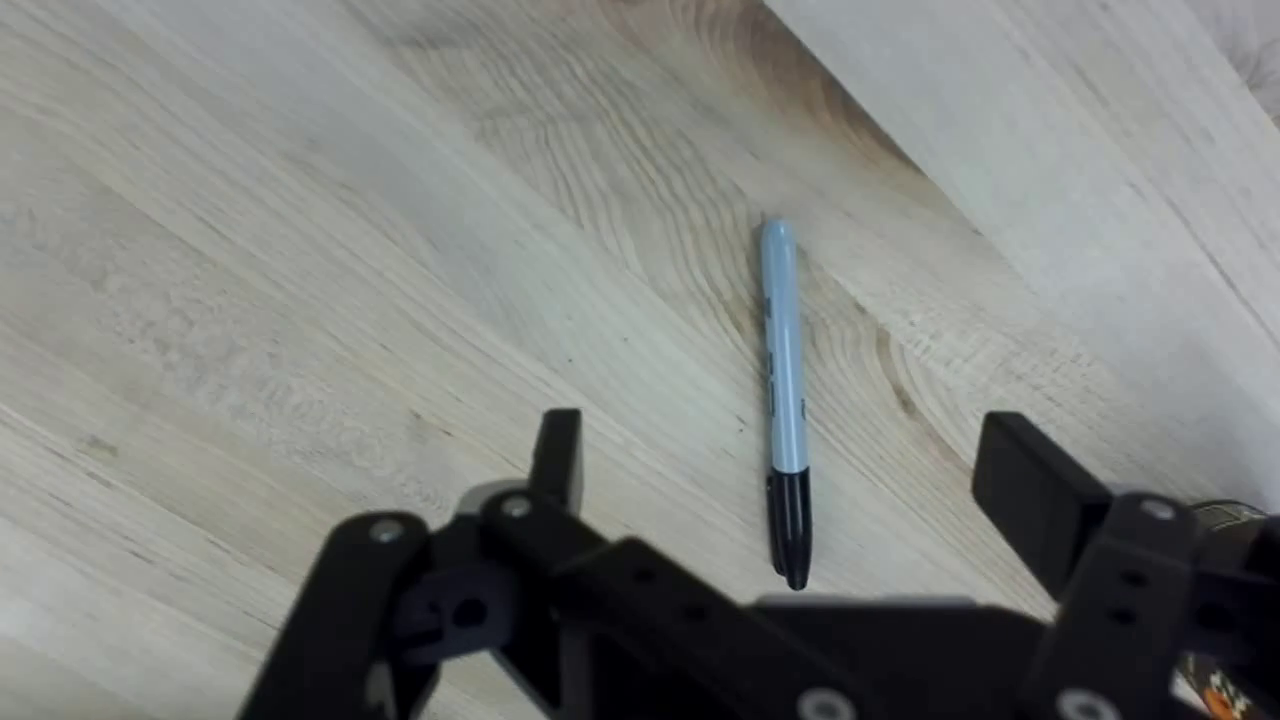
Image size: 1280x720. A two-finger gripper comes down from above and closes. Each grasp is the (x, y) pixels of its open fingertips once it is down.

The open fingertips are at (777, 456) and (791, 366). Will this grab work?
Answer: No

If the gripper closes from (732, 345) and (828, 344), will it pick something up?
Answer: Yes

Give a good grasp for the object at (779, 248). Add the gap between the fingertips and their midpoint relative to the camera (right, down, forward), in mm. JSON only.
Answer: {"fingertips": [[735, 417], [833, 407]], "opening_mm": 34, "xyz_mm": [48, 18, 252]}

